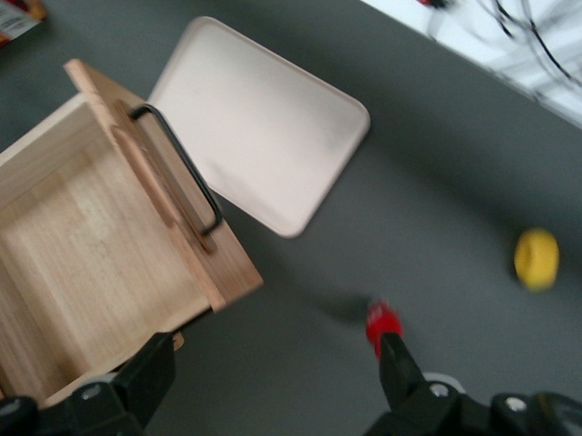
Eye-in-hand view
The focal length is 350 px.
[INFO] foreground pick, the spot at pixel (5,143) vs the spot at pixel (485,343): the spot at pixel (485,343)
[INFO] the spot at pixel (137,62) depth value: 67.7 centimeters
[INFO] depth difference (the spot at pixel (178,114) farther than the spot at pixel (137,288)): 27.6 centimeters
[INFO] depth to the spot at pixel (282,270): 63.8 centimeters
